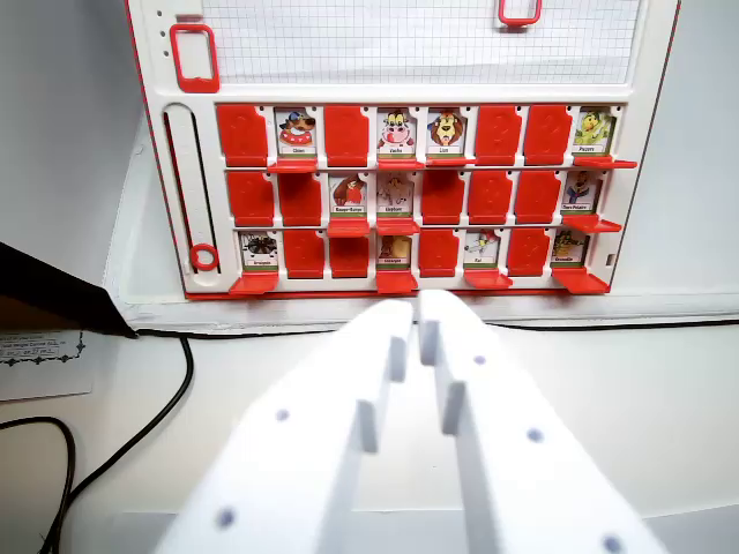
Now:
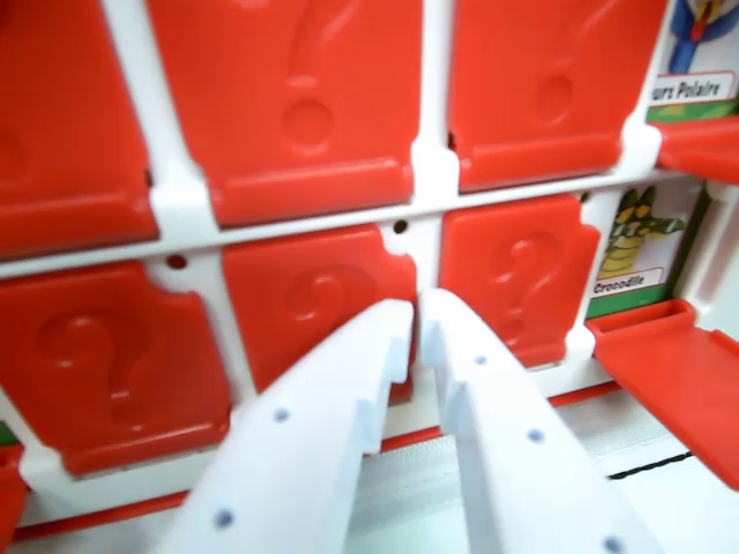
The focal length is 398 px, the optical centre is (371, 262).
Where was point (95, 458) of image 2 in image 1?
[425, 271]
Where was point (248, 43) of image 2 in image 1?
[482, 194]
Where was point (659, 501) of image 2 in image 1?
[581, 344]
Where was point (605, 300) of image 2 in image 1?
[559, 263]
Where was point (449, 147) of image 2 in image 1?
[513, 213]
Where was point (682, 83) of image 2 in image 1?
[574, 205]
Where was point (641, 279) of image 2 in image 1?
[571, 259]
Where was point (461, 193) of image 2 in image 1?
[515, 223]
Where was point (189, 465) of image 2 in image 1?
[441, 280]
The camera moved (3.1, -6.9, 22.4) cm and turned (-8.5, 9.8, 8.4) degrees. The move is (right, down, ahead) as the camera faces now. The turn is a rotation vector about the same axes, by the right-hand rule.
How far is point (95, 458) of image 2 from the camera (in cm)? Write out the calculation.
Match in image 1: (425, 271)
Lens distortion: small
Without the rotation = (425, 271) rotated by (8.5, -9.8, -8.4) degrees = (353, 209)
Shift in x = 353 - 95 = 258 px
Pixels from centre = 353 - 371 = -18 px
Depth = (focal length · move right - pixels from centre · move ahead) / shift = (398 · 3.1 - (-18) · 22.4) / 258 = (1233.8 - (-403.2)) / 258 = 1637 / 258 = 6.3 cm
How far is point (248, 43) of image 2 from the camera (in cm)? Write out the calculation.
Match in image 1: (482, 194)
Lens distortion: small
Without the rotation = (482, 194) rotated by (8.5, -9.8, -8.4) degrees = (399, 123)
Shift in x = 399 - 248 = 151 px
Pixels from centre = 399 - 371 = 28 px
Depth = (focal length · move right - pixels from centre · move ahead) / shift = (398 · 3.1 - 28 · 22.4) / 151 = (1233.8 - 627.2) / 151 = 606.6 / 151 = 4.0 cm
